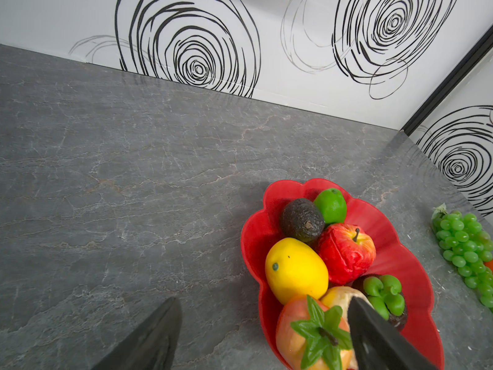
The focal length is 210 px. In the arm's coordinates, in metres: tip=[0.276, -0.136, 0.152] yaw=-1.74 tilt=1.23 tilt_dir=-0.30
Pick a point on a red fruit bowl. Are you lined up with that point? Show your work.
Red fruit bowl: pixel (397, 256)
Where the gripper would land if lowered straight down: (211, 353)
Gap right in the image: about 0.243 m
Gap up in the image: about 0.108 m
Image right, in the arm's axes = (cos(yaw), sin(yaw)) = (cos(-1.74), sin(-1.74)) = (-0.168, -0.986)
Image up, in the arm's axes = (-sin(yaw), cos(yaw)) = (0.986, -0.168)
Move = gap right * image right + gap up * image up = 0.243 * (-0.168, -0.986) + 0.108 * (0.986, -0.168) = (0.066, -0.258) m
New position = tip + move = (0.276, -0.136) + (0.066, -0.258) = (0.342, -0.394) m
Distance to move = sqrt(0.066^2 + (-0.258)^2) = 0.266 m
Lined up (within 0.02 m)? 0.266 >= 0.02, so no
